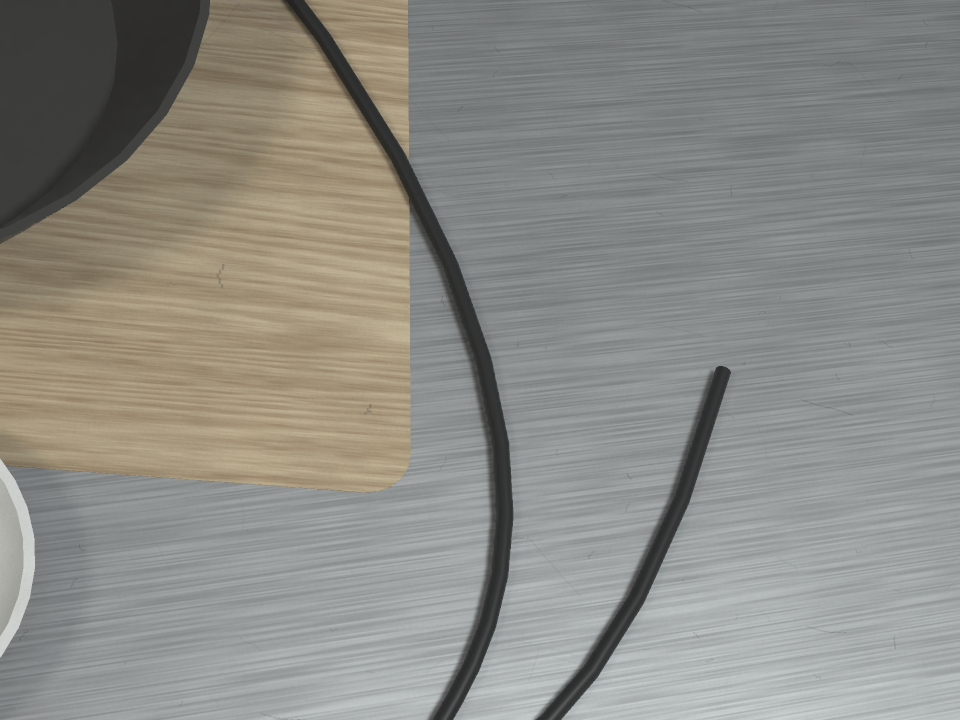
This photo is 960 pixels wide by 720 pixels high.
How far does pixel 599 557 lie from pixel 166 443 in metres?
0.133

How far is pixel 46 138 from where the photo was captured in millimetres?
640

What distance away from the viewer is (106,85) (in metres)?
0.655

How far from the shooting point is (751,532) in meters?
0.624

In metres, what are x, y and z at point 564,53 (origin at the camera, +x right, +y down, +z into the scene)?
(0.029, -0.107, 0.708)

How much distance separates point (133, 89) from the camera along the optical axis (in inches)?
25.14

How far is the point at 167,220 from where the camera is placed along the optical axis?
2.094 ft

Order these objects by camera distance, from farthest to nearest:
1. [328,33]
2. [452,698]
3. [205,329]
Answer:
[328,33] → [205,329] → [452,698]

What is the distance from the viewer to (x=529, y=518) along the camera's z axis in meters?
0.611

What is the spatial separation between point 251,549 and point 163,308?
3.33 inches

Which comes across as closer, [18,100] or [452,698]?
[452,698]

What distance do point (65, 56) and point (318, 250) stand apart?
0.105 metres

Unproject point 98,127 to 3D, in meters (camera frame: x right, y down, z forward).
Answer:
(-0.121, -0.074, 0.645)

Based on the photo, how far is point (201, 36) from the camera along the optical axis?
0.621 metres

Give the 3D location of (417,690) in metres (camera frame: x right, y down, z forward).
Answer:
(-0.018, 0.093, 0.575)

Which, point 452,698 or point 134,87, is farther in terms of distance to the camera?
point 134,87

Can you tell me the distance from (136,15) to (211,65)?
30 mm

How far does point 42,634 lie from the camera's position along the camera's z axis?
0.560 m

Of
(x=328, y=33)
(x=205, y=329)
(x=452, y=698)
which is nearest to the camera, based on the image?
(x=452, y=698)

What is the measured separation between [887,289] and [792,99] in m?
0.081

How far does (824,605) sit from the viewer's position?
0.616m

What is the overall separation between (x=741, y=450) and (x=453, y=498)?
0.096 m

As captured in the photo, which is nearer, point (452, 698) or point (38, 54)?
point (452, 698)
